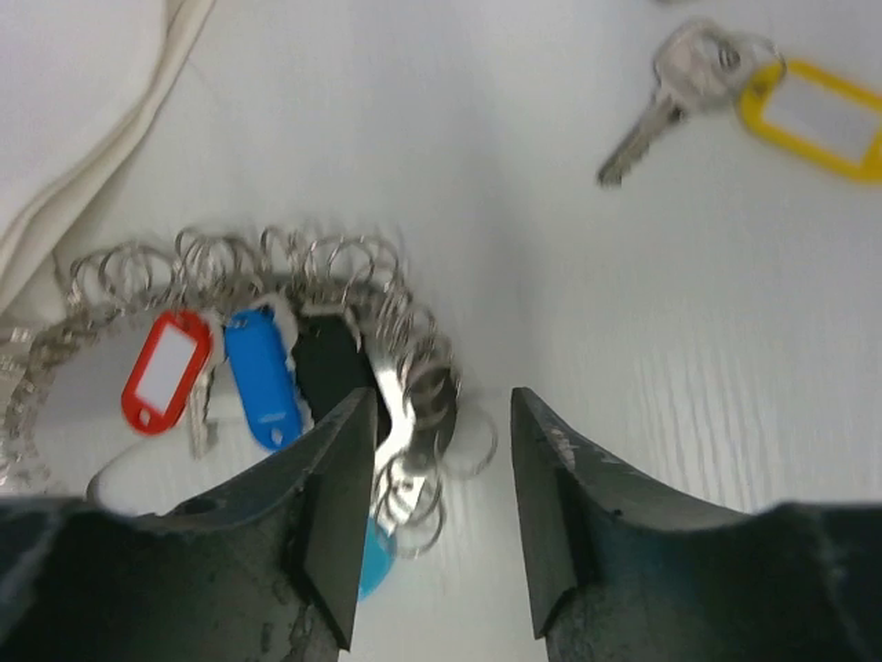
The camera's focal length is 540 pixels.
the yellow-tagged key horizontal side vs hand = right
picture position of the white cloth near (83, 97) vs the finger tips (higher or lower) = higher
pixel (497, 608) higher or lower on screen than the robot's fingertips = lower
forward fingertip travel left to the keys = 2 cm
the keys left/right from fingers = 9 cm to the left
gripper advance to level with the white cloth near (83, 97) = 9 cm
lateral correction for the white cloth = left
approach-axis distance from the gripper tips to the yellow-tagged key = 6 cm
